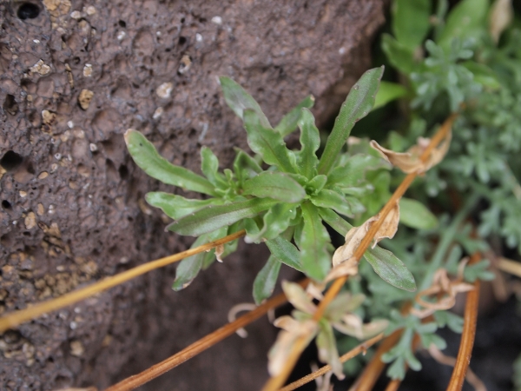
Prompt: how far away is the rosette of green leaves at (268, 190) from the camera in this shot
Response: 18.4 centimeters

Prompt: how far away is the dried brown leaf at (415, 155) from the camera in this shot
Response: 22.7 centimeters

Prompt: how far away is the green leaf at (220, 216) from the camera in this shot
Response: 18.9 centimeters

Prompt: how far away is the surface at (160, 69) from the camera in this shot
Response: 20.9 centimeters

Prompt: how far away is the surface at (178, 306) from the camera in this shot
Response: 24.1 centimeters

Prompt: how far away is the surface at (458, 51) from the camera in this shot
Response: 23.2 centimeters

